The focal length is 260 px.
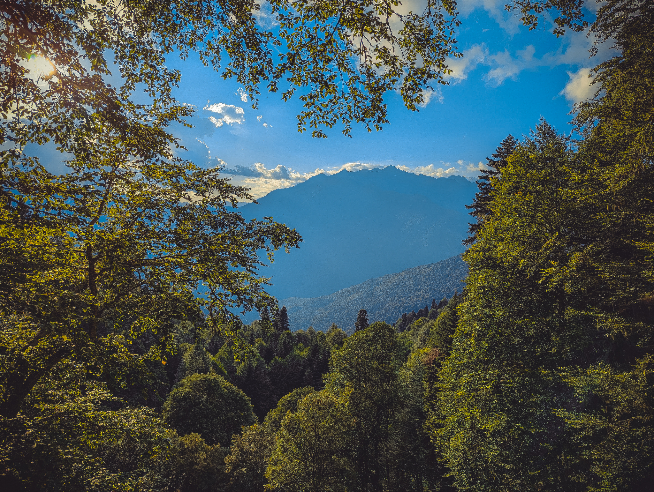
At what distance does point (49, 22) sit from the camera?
3.42 m

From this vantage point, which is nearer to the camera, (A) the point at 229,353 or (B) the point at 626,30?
(B) the point at 626,30

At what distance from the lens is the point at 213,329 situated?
4.99 metres

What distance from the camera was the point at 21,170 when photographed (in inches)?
147

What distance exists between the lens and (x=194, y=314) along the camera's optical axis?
14.2 feet

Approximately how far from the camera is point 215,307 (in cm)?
493

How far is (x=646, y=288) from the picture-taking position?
345 inches

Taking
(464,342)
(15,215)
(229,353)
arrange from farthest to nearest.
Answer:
1. (229,353)
2. (464,342)
3. (15,215)

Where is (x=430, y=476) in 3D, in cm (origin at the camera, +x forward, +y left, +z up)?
(2078, -837, -1860)

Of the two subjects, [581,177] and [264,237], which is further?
[581,177]

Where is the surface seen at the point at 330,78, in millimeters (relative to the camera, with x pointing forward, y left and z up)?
(4285, -66, 2780)

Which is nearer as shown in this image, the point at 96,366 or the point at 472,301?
the point at 96,366

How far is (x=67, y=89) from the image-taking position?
11.5ft

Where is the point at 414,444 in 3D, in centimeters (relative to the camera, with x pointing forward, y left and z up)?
(1970, -664, -1517)

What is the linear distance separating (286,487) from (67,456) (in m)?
15.3

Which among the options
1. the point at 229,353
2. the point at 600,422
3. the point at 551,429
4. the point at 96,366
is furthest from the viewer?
the point at 229,353

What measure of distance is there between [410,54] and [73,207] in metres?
5.71

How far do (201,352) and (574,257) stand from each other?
152 feet

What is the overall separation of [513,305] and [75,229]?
15240 millimetres

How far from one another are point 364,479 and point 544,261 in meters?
19.5

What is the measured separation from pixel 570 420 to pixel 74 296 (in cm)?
1459

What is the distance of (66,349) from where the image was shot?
4.10 meters

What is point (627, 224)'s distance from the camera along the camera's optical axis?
962 centimetres
